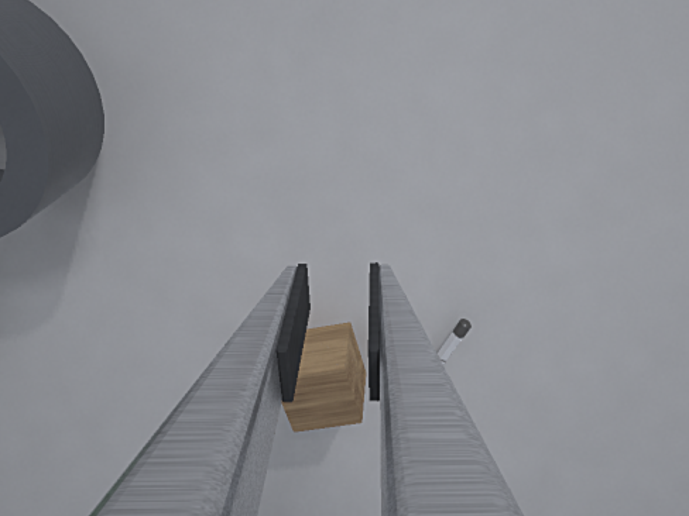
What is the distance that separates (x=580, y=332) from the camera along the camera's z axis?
311 mm

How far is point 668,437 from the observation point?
13.67 inches

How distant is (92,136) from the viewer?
0.868ft

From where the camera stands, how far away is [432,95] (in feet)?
0.817

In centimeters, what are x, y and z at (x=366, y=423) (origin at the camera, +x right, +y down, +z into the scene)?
(1.5, 10.9, 36.4)

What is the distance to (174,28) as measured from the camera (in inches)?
9.68

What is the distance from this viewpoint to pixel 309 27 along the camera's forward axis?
0.785 feet

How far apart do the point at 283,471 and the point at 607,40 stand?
0.339 m

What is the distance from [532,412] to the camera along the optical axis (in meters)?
0.346

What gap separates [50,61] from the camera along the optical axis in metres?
0.235

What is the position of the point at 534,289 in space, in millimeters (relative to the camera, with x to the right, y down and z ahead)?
(107, 18, 299)

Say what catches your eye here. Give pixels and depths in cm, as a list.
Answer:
- cube (328, 381): 29.3 cm
